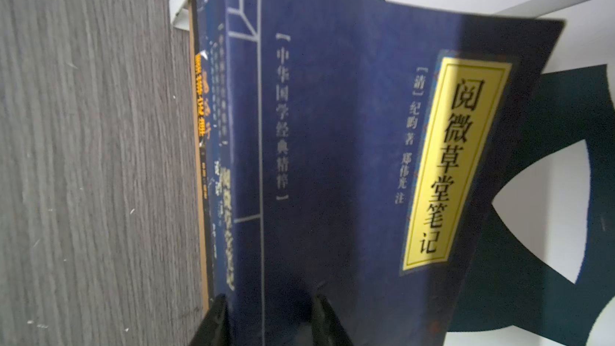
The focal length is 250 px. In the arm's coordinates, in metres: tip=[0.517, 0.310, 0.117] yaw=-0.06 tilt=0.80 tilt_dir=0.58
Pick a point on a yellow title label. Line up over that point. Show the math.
Yellow title label: pixel (458, 163)
Going straight down, the gripper lands at: (274, 307)
Error right in the picture ≈ 0.074 m
Error up in the picture ≈ 0.052 m
Picture right, in the arm's axes = (cos(yaw), sin(yaw)) = (cos(-0.06), sin(-0.06)) = (0.998, -0.060)
Picture up, in the arm's axes = (-sin(yaw), cos(yaw)) = (0.060, 0.998)
Move = error right * picture right + error up * picture up = 0.074 * (0.998, -0.060) + 0.052 * (0.060, 0.998) = (0.077, 0.047) m
New position = tip + move = (0.517, 0.310) + (0.077, 0.047) = (0.594, 0.357) m
Distance to move = sqrt(0.077^2 + 0.047^2) = 0.090 m
Lined up before the move (within 0.02 m)? 0.090 >= 0.02, so no
